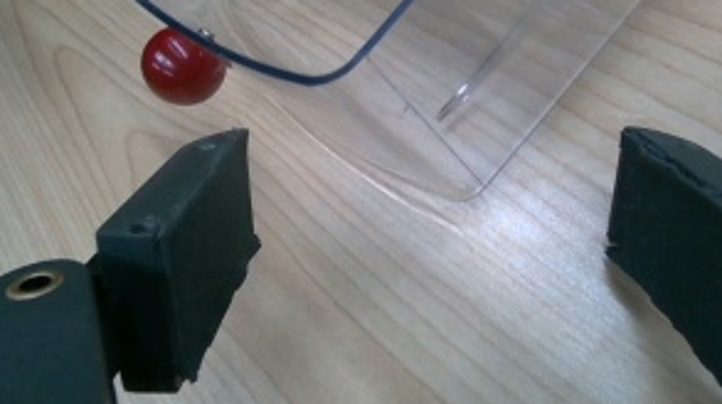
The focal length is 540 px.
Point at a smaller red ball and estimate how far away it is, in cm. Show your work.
Pixel: (183, 70)
Edges: (146, 49), (213, 91)
Apparent size = sqrt((213 - 146)^2 + (91 - 49)^2) = 79 px
Physical size: about 1.5 cm
Distance = focal length * physical size / apparent size = 540 * 1.5 / 79 = 10.3 cm
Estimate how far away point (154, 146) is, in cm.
14.8
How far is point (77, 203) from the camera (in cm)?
14.4
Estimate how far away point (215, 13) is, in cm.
17.3
